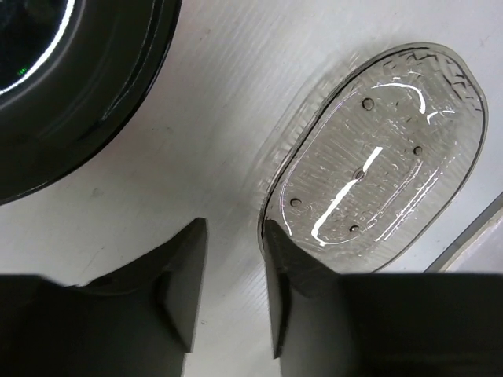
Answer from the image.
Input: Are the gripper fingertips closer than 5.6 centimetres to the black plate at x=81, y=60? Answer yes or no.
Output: no
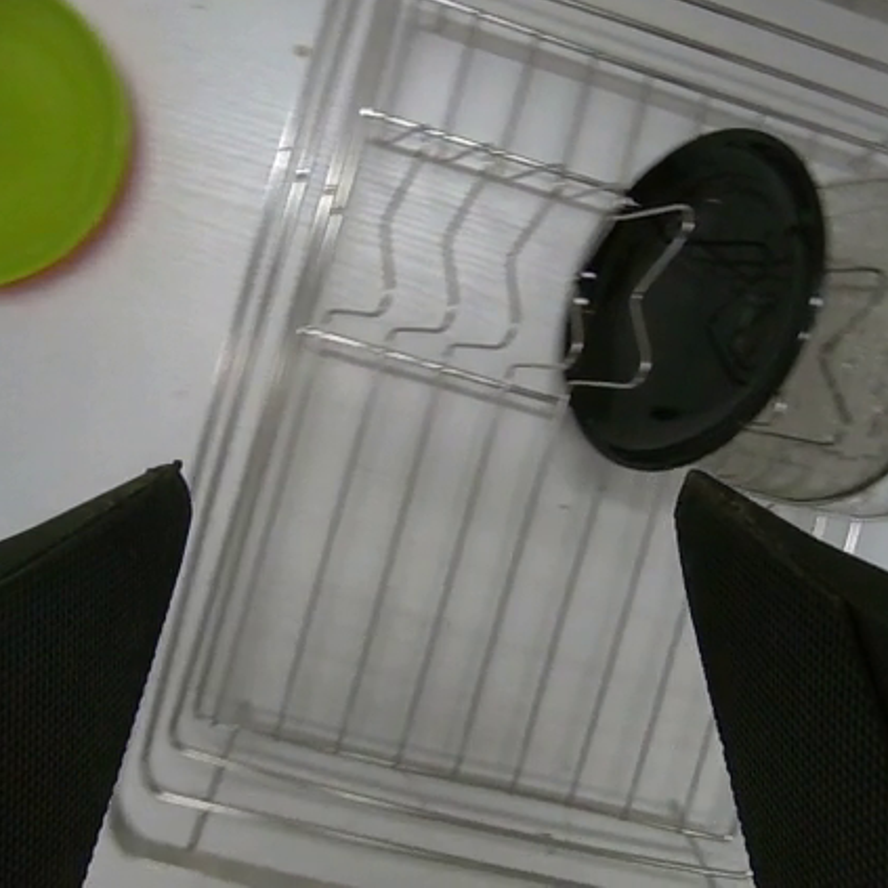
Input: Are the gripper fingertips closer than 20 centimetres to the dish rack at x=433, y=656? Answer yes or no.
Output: no
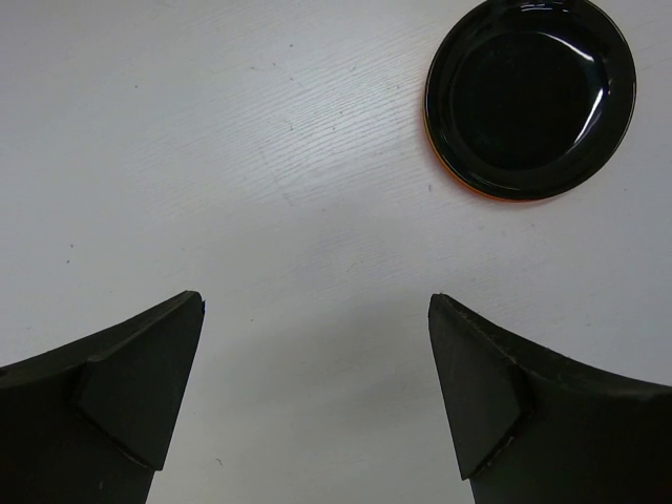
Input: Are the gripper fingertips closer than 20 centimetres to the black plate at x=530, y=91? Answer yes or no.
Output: no
